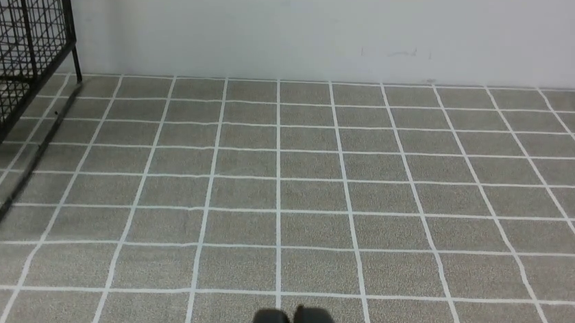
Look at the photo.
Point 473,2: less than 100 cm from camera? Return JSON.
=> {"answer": true}
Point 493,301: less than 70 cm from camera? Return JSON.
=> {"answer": true}
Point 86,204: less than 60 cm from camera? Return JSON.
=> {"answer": true}
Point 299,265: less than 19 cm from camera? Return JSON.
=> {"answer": false}
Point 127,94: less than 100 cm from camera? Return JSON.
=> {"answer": true}
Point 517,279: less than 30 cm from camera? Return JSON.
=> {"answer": false}
